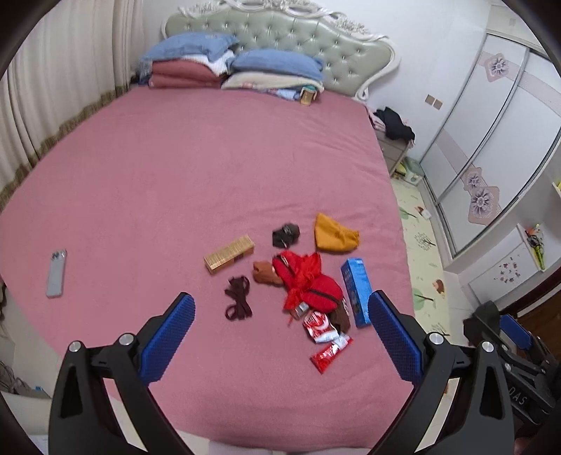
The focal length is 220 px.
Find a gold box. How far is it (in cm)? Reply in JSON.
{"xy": [230, 253], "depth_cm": 49.5}
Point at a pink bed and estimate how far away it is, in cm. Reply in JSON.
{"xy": [175, 174], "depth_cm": 65.2}
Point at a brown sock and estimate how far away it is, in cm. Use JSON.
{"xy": [342, 315], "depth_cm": 46.5}
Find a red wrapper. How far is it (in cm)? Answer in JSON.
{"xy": [330, 352], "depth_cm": 40.8}
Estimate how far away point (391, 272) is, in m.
0.59
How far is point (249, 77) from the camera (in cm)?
117.4
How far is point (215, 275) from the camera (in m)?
0.49
